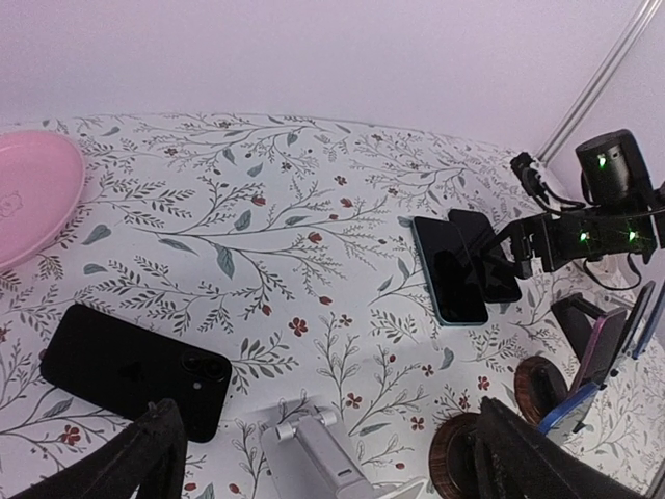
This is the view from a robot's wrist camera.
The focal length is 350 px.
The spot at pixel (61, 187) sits 29 centimeters from the camera.
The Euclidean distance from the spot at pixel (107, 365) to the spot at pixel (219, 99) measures 37 centimeters.
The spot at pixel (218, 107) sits 46 centimeters from the camera.
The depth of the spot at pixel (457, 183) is 54 centimeters.
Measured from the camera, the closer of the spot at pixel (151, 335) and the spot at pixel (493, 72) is the spot at pixel (151, 335).
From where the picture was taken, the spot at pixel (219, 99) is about 45 centimeters away.
